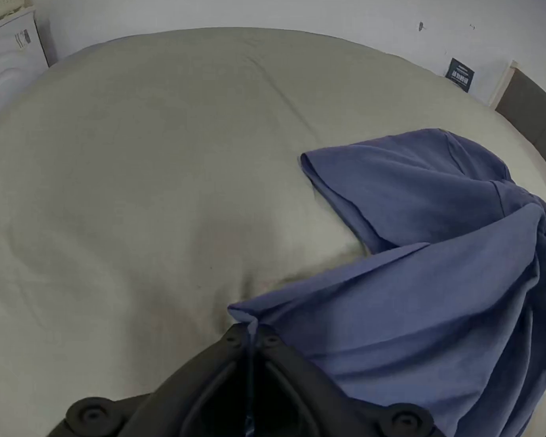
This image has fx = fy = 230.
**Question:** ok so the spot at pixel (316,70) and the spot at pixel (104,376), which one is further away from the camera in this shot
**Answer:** The spot at pixel (316,70)

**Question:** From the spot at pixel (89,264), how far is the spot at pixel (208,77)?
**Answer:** Approx. 27.0 cm

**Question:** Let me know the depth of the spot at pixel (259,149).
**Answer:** Approx. 17.7 cm

